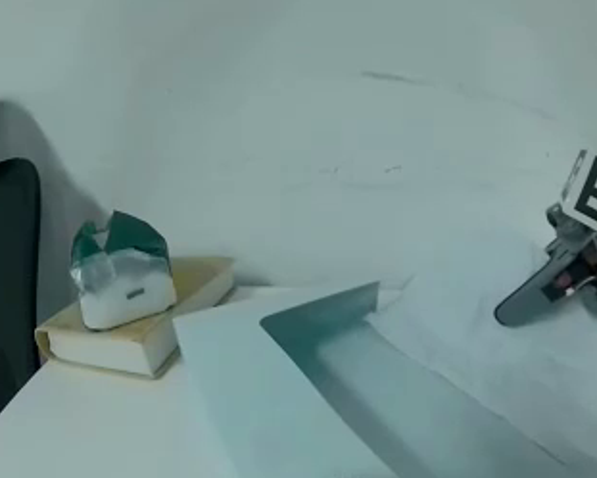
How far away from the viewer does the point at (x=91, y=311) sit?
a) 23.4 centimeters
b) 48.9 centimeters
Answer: a)
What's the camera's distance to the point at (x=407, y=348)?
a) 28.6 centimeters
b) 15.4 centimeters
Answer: a)
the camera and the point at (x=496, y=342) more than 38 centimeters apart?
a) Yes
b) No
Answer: b)
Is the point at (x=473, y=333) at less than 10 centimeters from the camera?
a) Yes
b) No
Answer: b)
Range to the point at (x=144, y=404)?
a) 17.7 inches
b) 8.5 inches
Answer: b)
